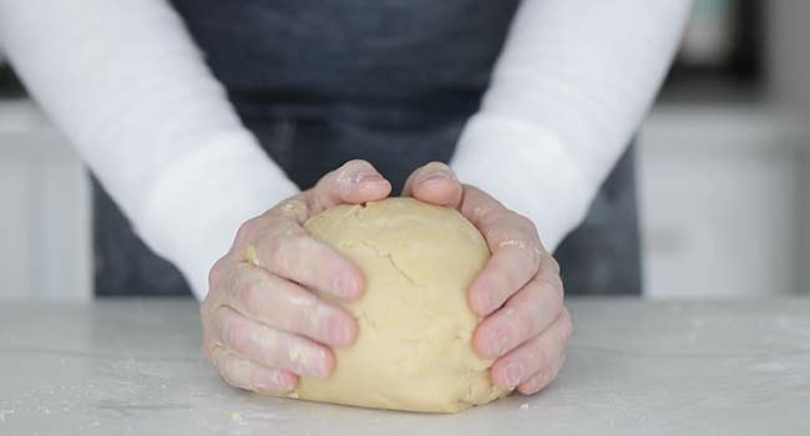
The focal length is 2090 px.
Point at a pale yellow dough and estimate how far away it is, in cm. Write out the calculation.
Position in the image: (408, 308)
Opposite edges: (400, 198), (413, 410)
Apparent size = √((413 - 400)² + (410 - 198)²) = 212 px
Real size ≈ 12.5 cm
Depth = focal length · real size / apparent size = 2090 · 12.5 / 212 = 123.2 cm
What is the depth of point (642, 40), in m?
1.54
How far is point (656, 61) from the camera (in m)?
1.55
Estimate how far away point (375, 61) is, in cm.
173.6
